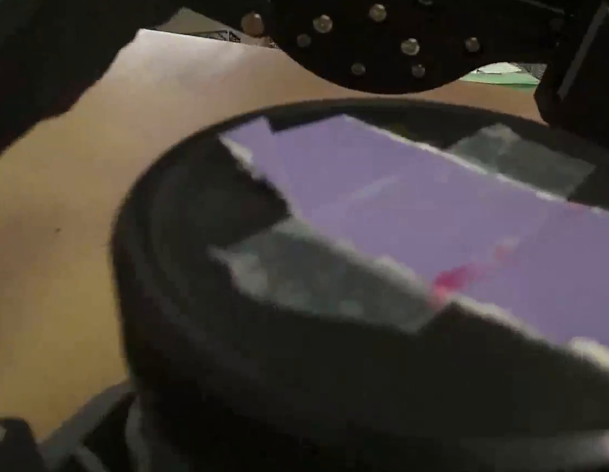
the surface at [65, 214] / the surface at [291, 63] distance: 213 mm
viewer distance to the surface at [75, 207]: 212 mm
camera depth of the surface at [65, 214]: 209 mm
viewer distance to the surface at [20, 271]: 182 mm
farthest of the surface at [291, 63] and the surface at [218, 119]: the surface at [291, 63]
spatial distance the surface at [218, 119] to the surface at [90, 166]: 74 mm
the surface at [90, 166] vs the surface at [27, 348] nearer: the surface at [27, 348]
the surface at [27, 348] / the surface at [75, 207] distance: 72 mm
